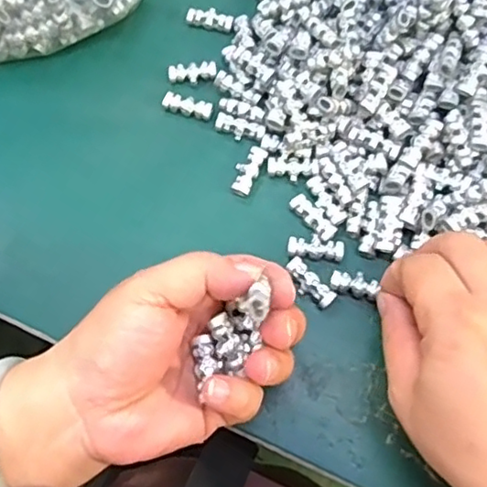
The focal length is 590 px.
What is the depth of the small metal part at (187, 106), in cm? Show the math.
Endpoints: (161, 100), (212, 114)
Actual span: about 3.2 cm
Apparent span = sqrt((212 - 161)^2 + (114 - 100)^2) = 53 px
Depth = focal length * actual span / apparent span = 590 * 3.2 / 53 = 35.6 cm
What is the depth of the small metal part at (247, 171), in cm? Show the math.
Endpoints: (259, 147), (236, 194)
Actual span: about 3.0 cm
Apparent span = sqrt((259 - 236)^2 + (194 - 147)^2) = 52 px
Depth = focal length * actual span / apparent span = 590 * 3.0 / 52 = 34.0 cm
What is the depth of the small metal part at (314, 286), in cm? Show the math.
Endpoints: (287, 263), (330, 305)
Actual span: about 3.2 cm
Apparent span = sqrt((330 - 287)^2 + (305 - 263)^2) = 60 px
Depth = focal length * actual span / apparent span = 590 * 3.2 / 60 = 31.5 cm
